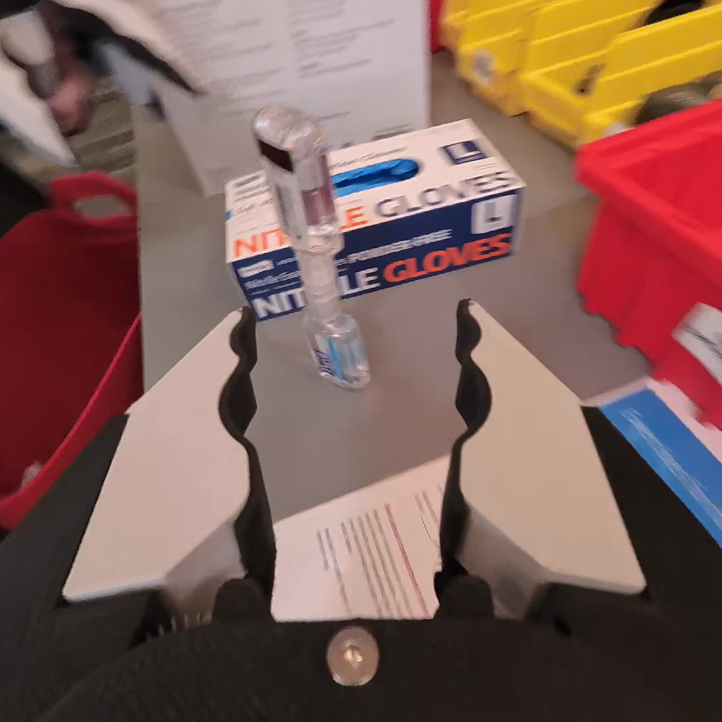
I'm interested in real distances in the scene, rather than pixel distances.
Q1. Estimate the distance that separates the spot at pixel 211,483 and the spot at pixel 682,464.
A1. ~25.5 centimetres

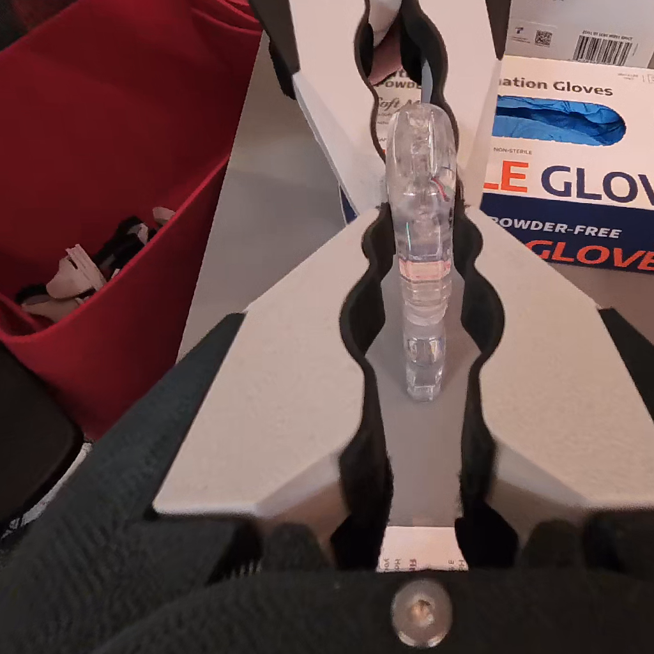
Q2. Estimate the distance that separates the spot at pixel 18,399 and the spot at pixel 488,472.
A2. ~39.8 centimetres

